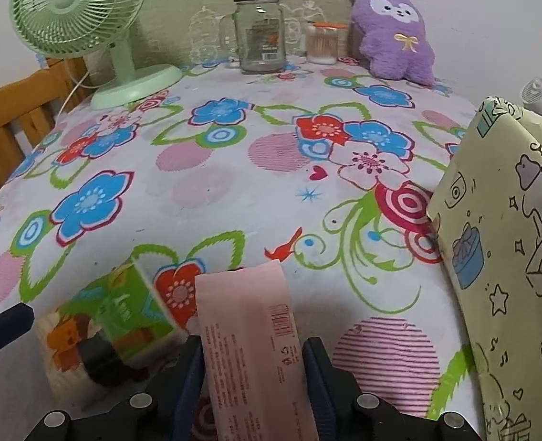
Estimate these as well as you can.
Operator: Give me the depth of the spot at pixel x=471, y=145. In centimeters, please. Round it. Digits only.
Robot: 12
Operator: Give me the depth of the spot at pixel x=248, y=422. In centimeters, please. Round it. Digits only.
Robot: 9
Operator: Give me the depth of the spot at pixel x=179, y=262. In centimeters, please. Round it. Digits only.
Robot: 17
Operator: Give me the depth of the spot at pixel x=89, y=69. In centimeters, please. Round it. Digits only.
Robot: 50
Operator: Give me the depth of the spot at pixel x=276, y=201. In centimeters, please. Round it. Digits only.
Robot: 20
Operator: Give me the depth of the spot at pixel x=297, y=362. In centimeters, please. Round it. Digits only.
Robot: 10
